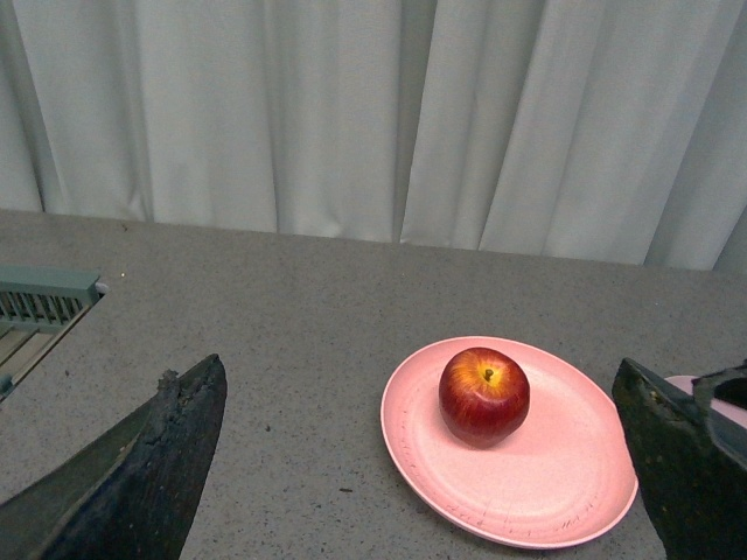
Which of the apple and the plate at 556,484 is closer to the fingertips?
A) the plate
B) the apple
-> B
